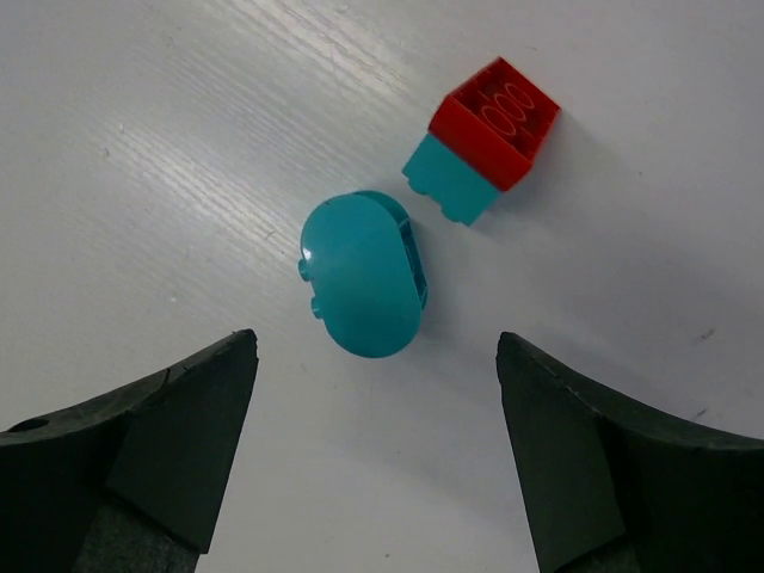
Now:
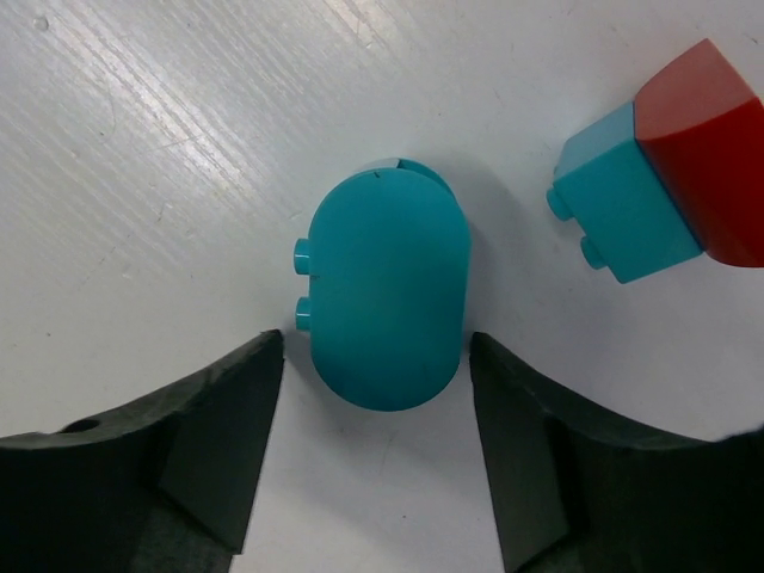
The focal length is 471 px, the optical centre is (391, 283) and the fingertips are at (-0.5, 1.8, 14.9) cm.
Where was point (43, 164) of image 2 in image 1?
[116, 236]
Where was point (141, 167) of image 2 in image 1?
[171, 225]
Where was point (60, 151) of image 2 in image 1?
[123, 226]
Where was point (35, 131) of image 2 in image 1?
[109, 217]
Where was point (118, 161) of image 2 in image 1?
[158, 225]
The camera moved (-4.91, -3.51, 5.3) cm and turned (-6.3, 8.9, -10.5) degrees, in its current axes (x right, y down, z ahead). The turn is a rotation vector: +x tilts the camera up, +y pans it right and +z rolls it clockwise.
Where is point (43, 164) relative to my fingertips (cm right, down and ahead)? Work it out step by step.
Match in image 1: (116, 236)
Lens distortion: small
Without the rotation = (116, 236) rotated by (6.3, -8.9, 10.5) degrees = (20, 111)
Disparity in y = 111 - 164 = -53 px
Pixels from centre = 111 - 283 = -172 px
Depth = (focal length × move down - pixels from centre × move ahead) / disparity = (471 × (-3.51) - (-172) × 5.3) / (-53) = (-1653.21 - (-911.6)) / (-53) = -741.61 / (-53) = 14.0 cm
Right of the camera ≈ -10.5 cm
Down from the camera ≈ -3.6 cm
From the fingertips = (right, down, depth) - fingertips = (-10.5, -3.6, 14.0) - (-0.5, 1.8, 14.9) = (-10.0, -5.4, -0.9) cm
Between the fingers? no
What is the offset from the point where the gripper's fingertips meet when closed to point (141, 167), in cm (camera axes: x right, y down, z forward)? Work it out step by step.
Match in image 1: (171, 225)
Lens distortion: small
Without the rotation = (171, 225) rotated by (6.3, -8.9, 10.5) degrees = (89, 112)
Disparity in y = 112 - 167 = -55 px
Pixels from centre = 112 - 283 = -171 px
Depth = (focal length × move down - pixels from centre × move ahead) / disparity = (471 × (-3.51) - (-171) × 5.3) / (-55) = (-1653.21 - (-906.3)) / (-55) = -746.91 / (-55) = 13.6 cm
Right of the camera = (x - centre x) × depth / focal length = (141 - 391) × 13.6 / 471 = -7.2 cm
Down from the camera = (y - centre y) × depth / focal length = (167 - 283) × 13.6 / 471 = -3.3 cm
From the fingertips = (right, down, depth) - fingertips = (-7.2, -3.3, 13.6) - (-0.5, 1.8, 14.9) = (-6.7, -5.1, -1.3) cm
Between the fingers? no
